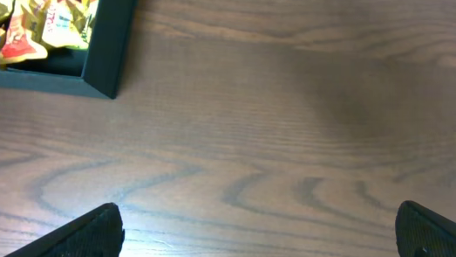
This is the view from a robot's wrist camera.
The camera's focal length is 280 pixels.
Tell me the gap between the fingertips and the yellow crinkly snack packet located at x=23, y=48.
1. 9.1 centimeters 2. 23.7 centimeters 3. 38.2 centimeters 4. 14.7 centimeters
3. 38.2 centimeters
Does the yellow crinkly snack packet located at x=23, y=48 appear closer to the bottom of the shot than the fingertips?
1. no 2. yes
1. no
